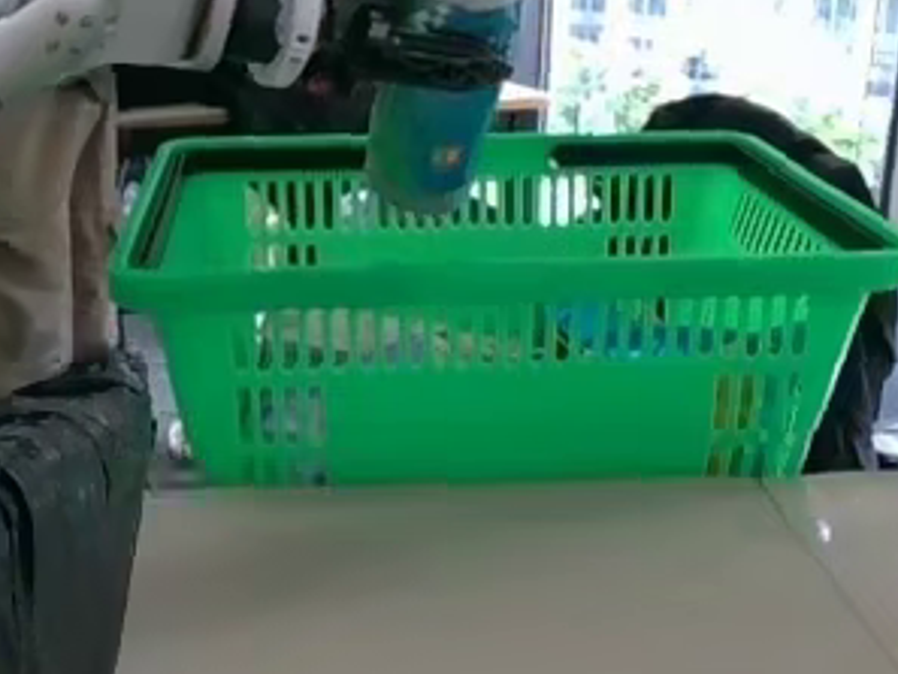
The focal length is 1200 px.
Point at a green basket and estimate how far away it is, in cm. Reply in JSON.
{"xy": [343, 352], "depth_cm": 58.6}
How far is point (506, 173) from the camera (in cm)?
81.3
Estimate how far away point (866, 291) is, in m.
0.60
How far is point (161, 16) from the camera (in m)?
0.49
